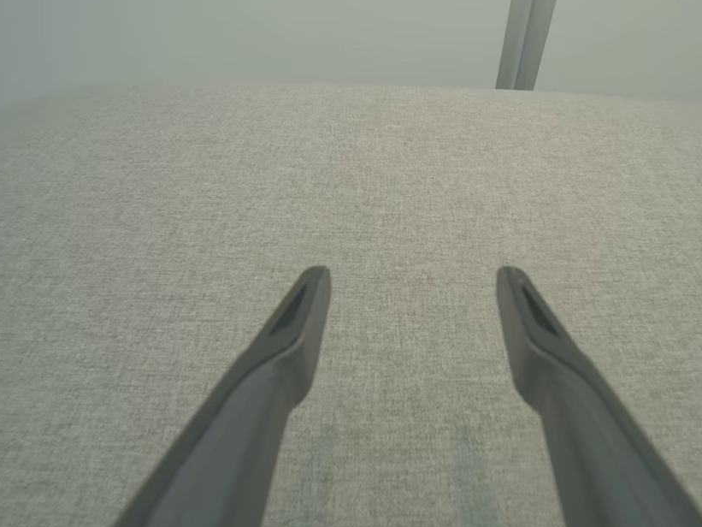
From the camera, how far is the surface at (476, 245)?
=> I'd say 20.3 centimeters.
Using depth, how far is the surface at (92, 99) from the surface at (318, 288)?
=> About 37.3 centimeters.
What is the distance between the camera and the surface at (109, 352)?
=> I'd estimate 17.5 centimeters.
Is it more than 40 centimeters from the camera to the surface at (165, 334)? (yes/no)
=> no
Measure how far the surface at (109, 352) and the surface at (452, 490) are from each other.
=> About 14.0 centimeters apart.
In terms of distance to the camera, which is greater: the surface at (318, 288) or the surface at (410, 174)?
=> The surface at (410, 174), by depth.
